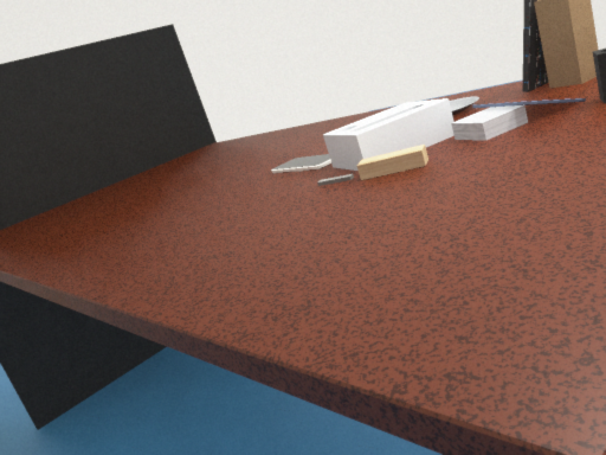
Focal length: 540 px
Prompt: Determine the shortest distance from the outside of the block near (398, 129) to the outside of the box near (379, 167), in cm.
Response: 1.3

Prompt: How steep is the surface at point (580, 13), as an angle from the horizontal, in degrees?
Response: 90

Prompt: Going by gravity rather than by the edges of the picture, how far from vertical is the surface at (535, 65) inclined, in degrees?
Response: 14

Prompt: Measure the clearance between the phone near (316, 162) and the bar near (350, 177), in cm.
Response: 12.5

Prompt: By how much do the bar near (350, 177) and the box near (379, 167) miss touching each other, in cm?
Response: 2.0

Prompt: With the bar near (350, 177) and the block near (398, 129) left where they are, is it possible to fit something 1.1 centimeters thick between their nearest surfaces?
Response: Yep

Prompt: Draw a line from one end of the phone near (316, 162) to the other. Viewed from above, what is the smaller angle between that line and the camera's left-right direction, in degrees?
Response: 49

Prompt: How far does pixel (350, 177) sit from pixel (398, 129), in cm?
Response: 11.4

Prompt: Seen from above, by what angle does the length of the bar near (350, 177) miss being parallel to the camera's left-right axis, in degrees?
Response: 29

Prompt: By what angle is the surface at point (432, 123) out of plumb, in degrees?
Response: 0

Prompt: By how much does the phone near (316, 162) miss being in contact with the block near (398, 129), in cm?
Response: 3.1

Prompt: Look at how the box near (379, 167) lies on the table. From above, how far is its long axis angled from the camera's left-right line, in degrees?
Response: 20

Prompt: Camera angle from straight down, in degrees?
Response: 74

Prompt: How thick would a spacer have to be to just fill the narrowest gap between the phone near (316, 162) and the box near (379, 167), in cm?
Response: 17.3

